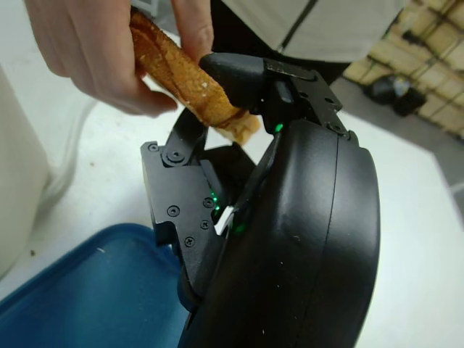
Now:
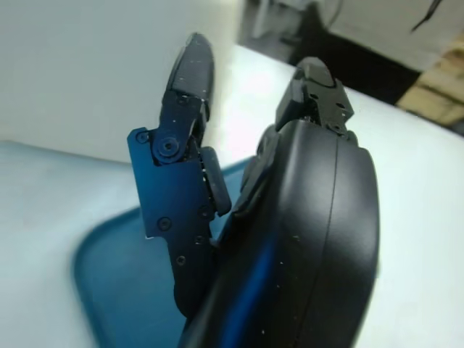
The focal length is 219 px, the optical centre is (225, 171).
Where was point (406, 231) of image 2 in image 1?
hidden
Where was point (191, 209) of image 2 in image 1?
moved
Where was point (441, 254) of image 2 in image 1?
hidden
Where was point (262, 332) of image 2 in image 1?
on the gripper
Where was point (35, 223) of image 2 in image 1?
out of view
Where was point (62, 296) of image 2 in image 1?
out of view
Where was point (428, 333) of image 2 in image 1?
out of view
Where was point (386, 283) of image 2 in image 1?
out of view
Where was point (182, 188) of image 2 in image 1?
moved
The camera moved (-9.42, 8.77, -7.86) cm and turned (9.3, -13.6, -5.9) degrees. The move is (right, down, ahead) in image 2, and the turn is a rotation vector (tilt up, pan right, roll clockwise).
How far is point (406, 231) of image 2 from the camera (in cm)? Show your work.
In image 1: hidden, so can't triangulate
Depth by eye: about 26.3 cm
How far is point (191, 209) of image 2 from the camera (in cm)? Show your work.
In image 1: it moved, so can't triangulate
Depth by eye: about 7.3 cm
